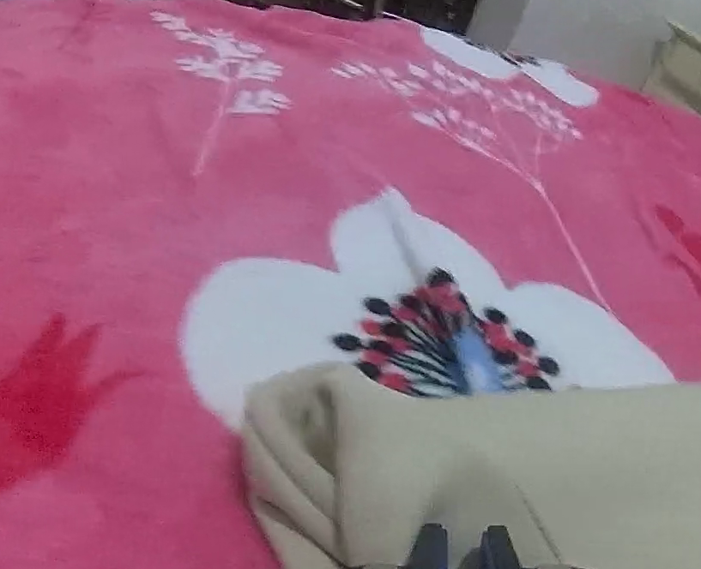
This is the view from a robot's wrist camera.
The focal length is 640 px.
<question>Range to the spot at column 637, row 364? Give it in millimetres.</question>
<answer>285 millimetres</answer>
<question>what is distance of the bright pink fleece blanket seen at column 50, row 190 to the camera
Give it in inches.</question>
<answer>10.9 inches</answer>
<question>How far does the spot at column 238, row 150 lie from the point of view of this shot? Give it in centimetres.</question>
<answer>34.4 centimetres</answer>
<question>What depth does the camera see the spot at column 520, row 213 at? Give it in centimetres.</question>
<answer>36.9 centimetres</answer>
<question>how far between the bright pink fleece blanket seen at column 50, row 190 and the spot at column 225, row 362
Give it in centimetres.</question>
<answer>13.4 centimetres</answer>
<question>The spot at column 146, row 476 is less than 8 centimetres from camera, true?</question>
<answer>no</answer>
